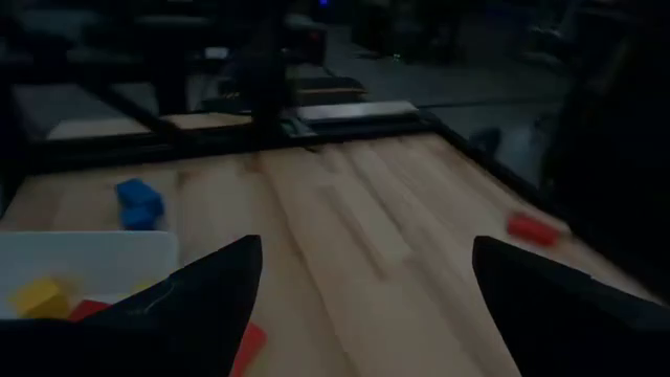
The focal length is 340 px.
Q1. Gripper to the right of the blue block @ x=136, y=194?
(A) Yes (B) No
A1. A

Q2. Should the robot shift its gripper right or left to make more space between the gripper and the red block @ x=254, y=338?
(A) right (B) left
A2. A

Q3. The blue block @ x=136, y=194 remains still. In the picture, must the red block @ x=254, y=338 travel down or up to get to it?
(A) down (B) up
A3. B

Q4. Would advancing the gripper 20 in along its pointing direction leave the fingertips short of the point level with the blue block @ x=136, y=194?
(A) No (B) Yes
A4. A

